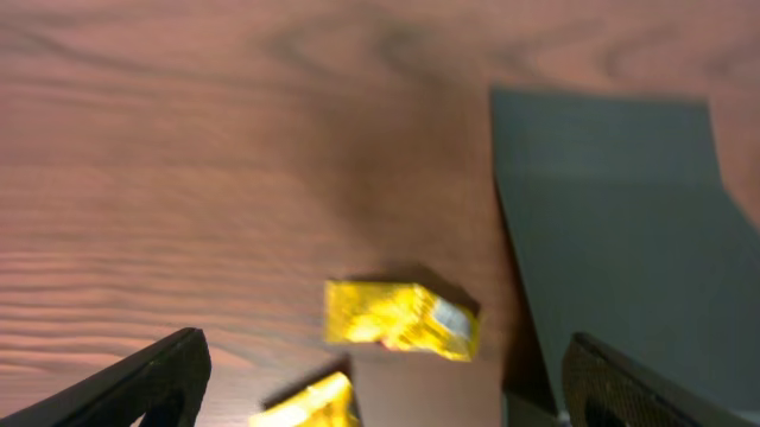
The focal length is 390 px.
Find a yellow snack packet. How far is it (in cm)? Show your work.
Pixel: (394, 314)
Endpoints: (327, 306), (478, 328)
Span in pixels = sqrt((478 - 327)^2 + (328 - 306)^2) = 153 px
Real span: about 10.4 cm
Depth = focal length * real span / span in pixels = 390 * 10.4 / 153 = 26.5 cm
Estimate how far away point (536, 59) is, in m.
0.341
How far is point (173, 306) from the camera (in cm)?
27.0
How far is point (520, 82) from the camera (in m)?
0.334
